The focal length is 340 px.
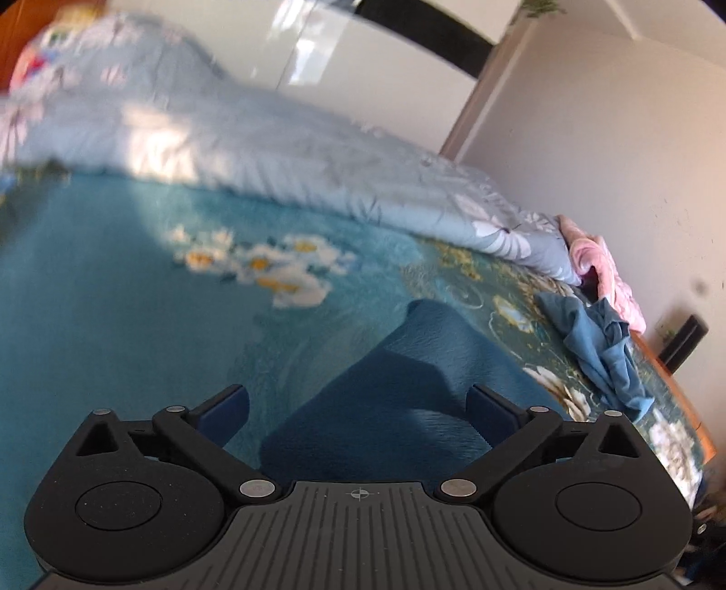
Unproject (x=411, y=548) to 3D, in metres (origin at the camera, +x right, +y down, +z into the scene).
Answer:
(0.009, 0.039, 0.046)

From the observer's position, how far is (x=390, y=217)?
0.53 metres

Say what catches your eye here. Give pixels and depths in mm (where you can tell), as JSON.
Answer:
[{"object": "folded dark blue fleece garment", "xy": [408, 386]}, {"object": "pale blue flowered quilt", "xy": [272, 150], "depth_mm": 466}, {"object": "crumpled blue garment", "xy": [599, 345], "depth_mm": 433}, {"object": "teal flowered bedspread", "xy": [113, 318], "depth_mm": 209}]

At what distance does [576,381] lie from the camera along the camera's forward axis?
420 millimetres

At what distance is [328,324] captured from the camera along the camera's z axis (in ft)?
1.02

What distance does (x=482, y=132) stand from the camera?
2.92m

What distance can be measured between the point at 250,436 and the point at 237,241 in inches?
9.22

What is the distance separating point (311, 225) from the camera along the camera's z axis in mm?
448

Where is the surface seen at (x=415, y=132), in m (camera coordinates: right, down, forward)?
(0.321, -1.018, 1.714)

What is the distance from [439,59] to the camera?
143.3cm

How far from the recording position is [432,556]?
43 mm

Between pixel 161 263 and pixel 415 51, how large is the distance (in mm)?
1786

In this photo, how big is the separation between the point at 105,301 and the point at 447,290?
40.8 centimetres

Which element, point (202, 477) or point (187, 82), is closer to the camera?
point (202, 477)

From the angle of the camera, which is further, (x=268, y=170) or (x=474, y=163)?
(x=474, y=163)

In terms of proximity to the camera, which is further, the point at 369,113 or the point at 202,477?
the point at 369,113

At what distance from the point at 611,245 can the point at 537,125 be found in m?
1.29

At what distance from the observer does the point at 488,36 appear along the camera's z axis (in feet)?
4.45
